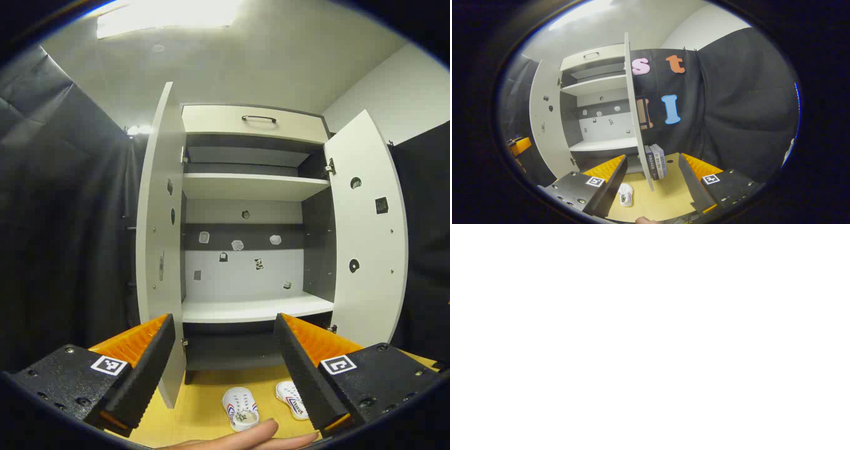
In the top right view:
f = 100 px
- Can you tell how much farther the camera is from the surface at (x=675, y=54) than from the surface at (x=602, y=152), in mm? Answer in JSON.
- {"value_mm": 231}
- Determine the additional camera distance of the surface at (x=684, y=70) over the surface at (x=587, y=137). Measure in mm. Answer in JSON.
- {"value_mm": 237}
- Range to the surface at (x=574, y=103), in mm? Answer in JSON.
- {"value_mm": 660}
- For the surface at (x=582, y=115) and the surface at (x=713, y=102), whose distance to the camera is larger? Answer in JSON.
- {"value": "surface at (x=713, y=102)"}
